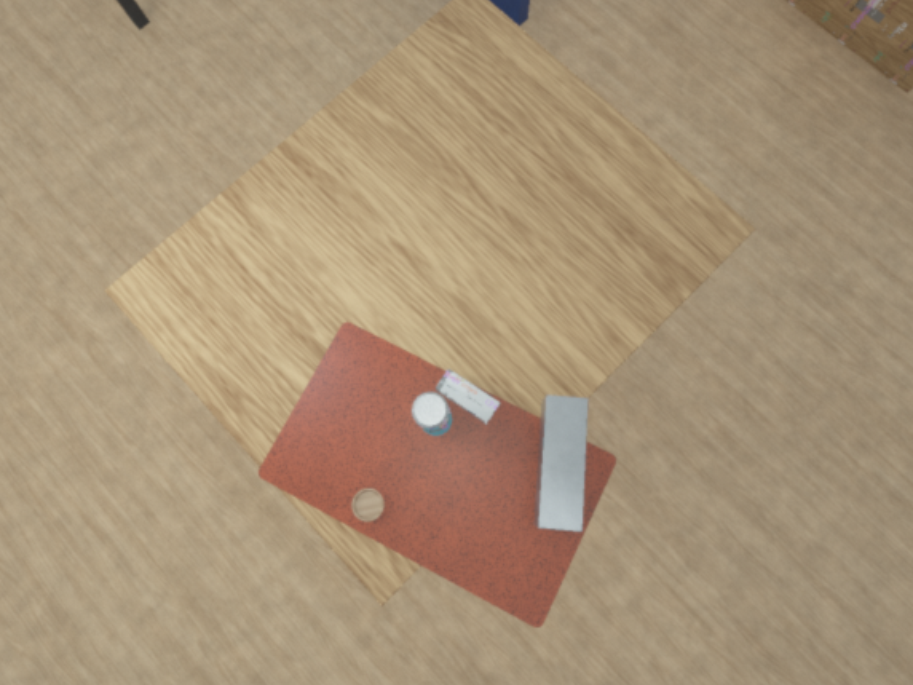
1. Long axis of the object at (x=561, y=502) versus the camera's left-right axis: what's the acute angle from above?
~85°
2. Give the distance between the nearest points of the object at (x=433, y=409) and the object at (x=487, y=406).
~1.4 centimetres
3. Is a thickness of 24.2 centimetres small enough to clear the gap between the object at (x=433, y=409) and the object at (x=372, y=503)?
no
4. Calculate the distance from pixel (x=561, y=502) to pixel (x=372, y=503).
~30.1 centimetres
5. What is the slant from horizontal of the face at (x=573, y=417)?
~0°
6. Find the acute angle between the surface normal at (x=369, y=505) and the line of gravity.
~1°
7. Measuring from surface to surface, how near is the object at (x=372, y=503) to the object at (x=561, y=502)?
~24.0 centimetres
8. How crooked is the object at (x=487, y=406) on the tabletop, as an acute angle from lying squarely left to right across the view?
~34°
